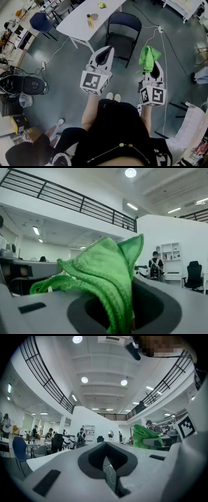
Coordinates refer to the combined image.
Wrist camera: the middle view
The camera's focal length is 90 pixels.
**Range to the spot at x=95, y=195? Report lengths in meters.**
I'd estimate 3.394 m.

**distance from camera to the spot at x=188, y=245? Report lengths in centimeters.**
About 212.3 cm from the camera.

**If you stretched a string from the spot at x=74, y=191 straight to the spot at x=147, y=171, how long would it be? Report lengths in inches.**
153.9 in or so.

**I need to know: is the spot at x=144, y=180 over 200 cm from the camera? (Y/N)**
Y

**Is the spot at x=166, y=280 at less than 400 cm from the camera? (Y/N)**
Y

